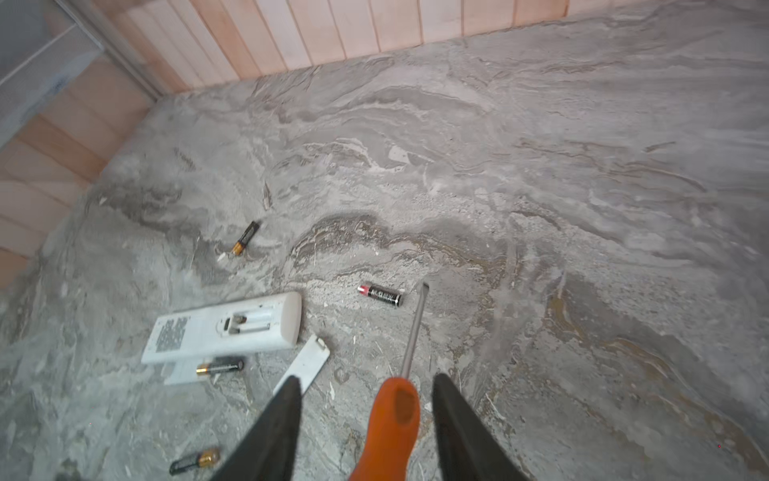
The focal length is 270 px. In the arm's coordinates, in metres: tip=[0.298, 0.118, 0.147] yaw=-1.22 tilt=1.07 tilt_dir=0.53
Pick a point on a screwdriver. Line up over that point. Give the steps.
Screwdriver: at (396, 391)
Where the gripper would land: (419, 406)
Error right in the image ≈ 0.014 m, after correcting for the viewing angle (in raw pixels, the point is left of the landing spot)
Error up in the image ≈ -0.002 m
Image right, in the arm's axes = (cos(yaw), sin(yaw)) = (cos(-1.22), sin(-1.22)) = (0.344, -0.939)
Image up, in the arm's axes = (-sin(yaw), cos(yaw)) = (0.939, 0.344)
Move = error right * image right + error up * image up = 0.014 * (0.344, -0.939) + (-0.002) * (0.939, 0.344) = (0.003, -0.014) m
New position = tip + move = (0.298, 0.118) + (0.003, -0.014) = (0.301, 0.104) m
Length of the move = sqrt(0.003^2 + (-0.014)^2) = 0.014 m
Already lined up (within 0.02 m)? 0.014 < 0.02, so yes
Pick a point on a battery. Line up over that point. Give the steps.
Battery: at (377, 293)
Where the gripper would land: (419, 406)
Error right in the image ≈ -0.029 m
Error up in the image ≈ 0.086 m
Image right, in the arm's axes = (cos(yaw), sin(yaw)) = (cos(-1.22), sin(-1.22)) = (0.344, -0.939)
Image up, in the arm's axes = (-sin(yaw), cos(yaw)) = (0.939, 0.344)
Move = error right * image right + error up * image up = -0.029 * (0.344, -0.939) + 0.086 * (0.939, 0.344) = (0.071, 0.057) m
New position = tip + move = (0.298, 0.118) + (0.071, 0.057) = (0.369, 0.175) m
Length of the move = sqrt(0.071^2 + 0.057^2) = 0.091 m
Already lined up (within 0.02 m)? 0.091 >= 0.02, so no
